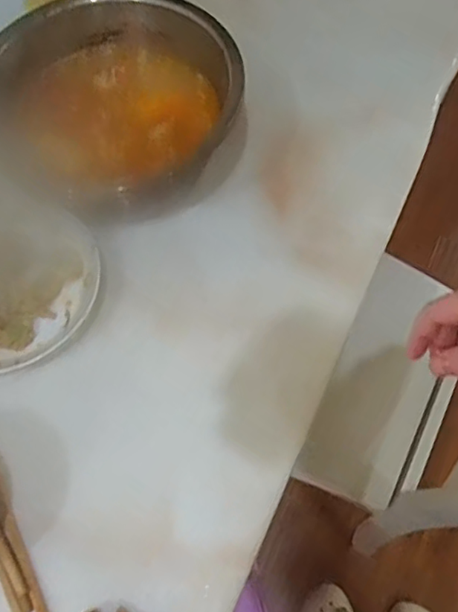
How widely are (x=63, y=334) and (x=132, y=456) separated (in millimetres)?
138

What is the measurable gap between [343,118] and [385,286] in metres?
0.390

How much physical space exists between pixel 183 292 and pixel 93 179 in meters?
0.159

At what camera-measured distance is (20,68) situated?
0.622m

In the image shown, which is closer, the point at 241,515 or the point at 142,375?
the point at 241,515

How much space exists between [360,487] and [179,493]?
0.404 metres

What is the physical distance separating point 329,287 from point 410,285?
1.544ft

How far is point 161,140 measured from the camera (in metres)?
0.632

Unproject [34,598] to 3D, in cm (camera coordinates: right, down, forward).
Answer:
(-15.9, 23.9, 47.2)

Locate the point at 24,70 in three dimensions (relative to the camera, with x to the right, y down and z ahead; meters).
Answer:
(-0.221, -0.255, 0.624)

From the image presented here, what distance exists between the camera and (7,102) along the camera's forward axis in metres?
0.618

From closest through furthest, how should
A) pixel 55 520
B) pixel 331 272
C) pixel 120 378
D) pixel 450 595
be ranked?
pixel 55 520, pixel 120 378, pixel 331 272, pixel 450 595

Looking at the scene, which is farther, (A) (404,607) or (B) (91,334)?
(A) (404,607)

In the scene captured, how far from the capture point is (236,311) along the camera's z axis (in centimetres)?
60.4

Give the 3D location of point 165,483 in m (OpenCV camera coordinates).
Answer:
(-0.057, 0.160, 0.524)

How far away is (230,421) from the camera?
0.545 m

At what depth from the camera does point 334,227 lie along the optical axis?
660mm

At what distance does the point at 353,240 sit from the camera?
2.113 ft

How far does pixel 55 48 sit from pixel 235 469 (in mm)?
497

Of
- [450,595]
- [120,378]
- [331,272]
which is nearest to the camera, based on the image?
[120,378]

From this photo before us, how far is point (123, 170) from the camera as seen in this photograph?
62.7 cm

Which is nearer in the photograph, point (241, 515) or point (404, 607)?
point (241, 515)

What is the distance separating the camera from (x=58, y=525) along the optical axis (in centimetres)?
50.4
